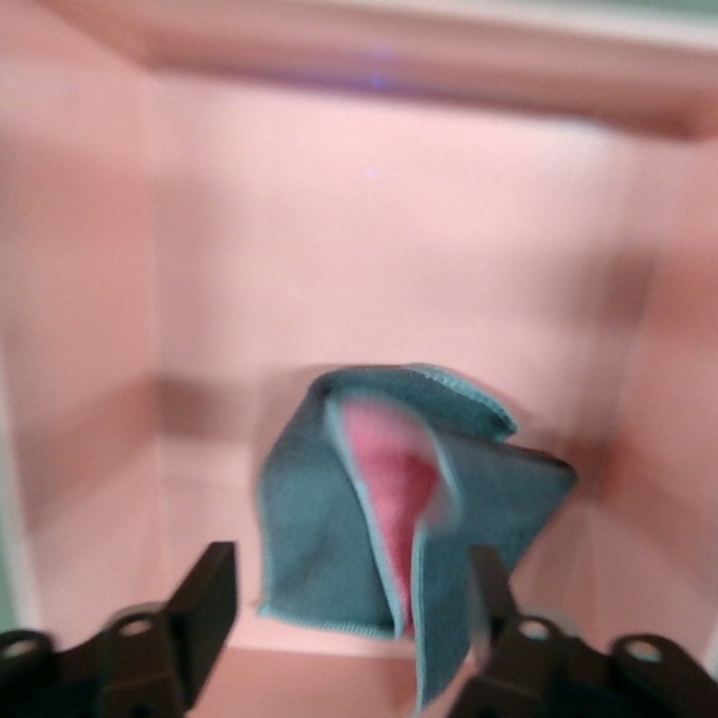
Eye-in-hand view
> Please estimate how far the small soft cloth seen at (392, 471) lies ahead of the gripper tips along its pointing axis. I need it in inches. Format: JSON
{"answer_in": 3.4}
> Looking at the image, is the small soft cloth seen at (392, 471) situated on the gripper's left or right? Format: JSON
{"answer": "right"}
